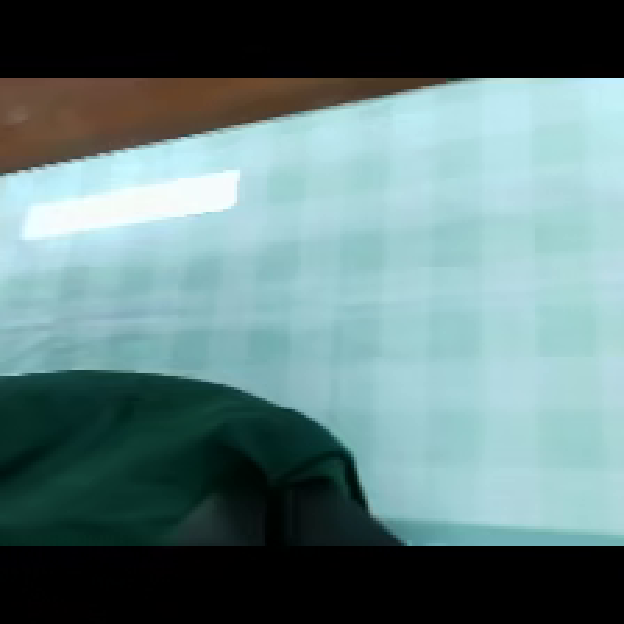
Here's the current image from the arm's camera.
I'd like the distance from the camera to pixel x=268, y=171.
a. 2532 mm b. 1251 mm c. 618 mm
c. 618 mm

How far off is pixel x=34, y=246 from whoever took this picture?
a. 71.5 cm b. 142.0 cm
a. 71.5 cm

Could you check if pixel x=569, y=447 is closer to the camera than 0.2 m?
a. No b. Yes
a. No

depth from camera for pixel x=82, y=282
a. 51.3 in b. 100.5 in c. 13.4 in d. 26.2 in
d. 26.2 in

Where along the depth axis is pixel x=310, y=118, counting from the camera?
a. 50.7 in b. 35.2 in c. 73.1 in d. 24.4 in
d. 24.4 in

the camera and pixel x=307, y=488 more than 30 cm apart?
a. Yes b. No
b. No

